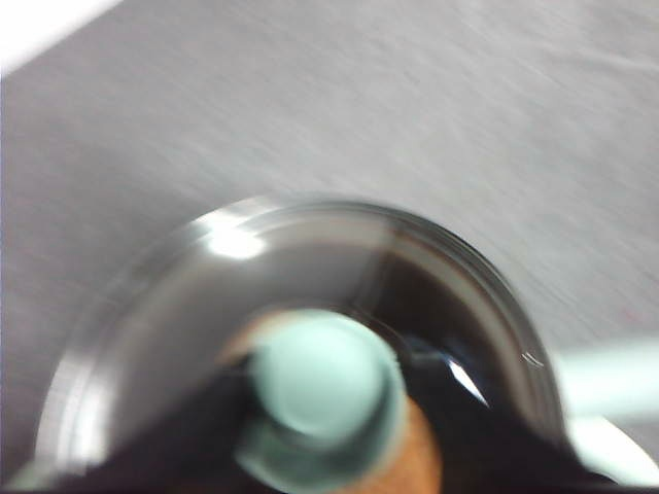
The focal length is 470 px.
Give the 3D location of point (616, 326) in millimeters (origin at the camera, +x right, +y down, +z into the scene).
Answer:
(186, 53, 314)

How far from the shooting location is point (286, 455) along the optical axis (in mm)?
108

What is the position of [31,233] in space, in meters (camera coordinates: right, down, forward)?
(-0.216, -0.010, 0.332)

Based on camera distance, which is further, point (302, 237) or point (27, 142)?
point (27, 142)

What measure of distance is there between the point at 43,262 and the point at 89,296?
0.044m

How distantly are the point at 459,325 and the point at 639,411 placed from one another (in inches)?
7.95

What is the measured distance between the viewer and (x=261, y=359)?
0.110m

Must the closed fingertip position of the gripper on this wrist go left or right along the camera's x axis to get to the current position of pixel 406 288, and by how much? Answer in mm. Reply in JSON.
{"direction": "right", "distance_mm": 25}

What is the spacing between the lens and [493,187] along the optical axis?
1.189 feet

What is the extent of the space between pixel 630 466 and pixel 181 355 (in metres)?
0.212

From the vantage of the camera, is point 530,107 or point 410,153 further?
point 530,107

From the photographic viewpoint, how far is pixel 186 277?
0.554ft

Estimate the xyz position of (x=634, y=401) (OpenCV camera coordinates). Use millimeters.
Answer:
(185, 96, 292)

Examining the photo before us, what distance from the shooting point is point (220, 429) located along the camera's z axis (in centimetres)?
8.9

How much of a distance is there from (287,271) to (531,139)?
11.42 inches

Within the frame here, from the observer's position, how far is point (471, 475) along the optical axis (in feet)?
0.262

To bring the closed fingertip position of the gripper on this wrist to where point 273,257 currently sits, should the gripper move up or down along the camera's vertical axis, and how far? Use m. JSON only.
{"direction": "up", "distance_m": 0.026}

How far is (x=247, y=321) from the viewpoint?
0.559ft

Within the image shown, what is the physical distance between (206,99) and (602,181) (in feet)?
1.070

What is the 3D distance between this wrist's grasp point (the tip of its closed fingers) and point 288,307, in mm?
59

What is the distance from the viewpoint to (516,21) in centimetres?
45.2

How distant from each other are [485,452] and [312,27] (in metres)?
0.437

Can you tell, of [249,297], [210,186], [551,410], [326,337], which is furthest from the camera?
[210,186]

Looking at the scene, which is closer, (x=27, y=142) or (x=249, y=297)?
(x=249, y=297)

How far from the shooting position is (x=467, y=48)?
432 mm

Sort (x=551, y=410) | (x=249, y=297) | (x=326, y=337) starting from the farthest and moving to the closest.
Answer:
1. (x=249, y=297)
2. (x=551, y=410)
3. (x=326, y=337)

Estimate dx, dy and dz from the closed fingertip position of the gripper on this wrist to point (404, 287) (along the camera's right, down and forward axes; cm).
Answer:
(2.5, -1.4, 5.6)
